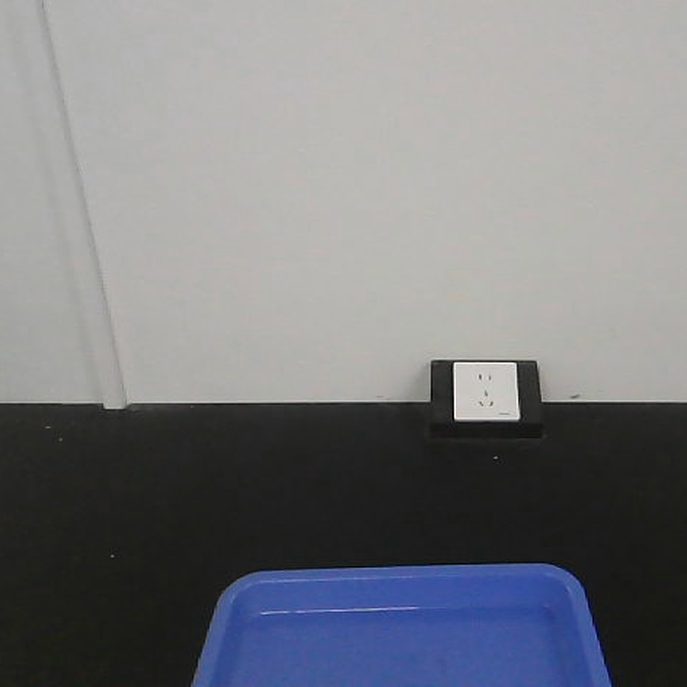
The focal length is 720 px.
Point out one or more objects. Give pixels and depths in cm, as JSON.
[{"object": "black socket mounting box", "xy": [443, 422], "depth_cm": 92.5}]
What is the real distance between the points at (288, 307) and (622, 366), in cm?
46.0
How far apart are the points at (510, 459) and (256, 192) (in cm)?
45.6
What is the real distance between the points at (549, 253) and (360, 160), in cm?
26.5
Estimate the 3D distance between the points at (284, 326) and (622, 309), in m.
0.451
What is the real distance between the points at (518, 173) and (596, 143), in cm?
9.8
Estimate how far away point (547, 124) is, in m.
0.854
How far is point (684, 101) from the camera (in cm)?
84.9
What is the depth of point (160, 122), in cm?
85.0
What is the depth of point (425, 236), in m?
0.912
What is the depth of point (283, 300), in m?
0.941
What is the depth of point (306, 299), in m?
0.943
